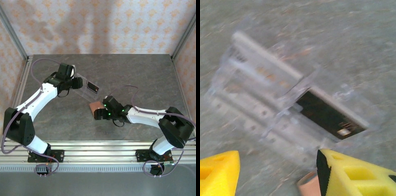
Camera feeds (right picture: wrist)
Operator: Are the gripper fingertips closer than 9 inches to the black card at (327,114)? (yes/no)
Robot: Yes.
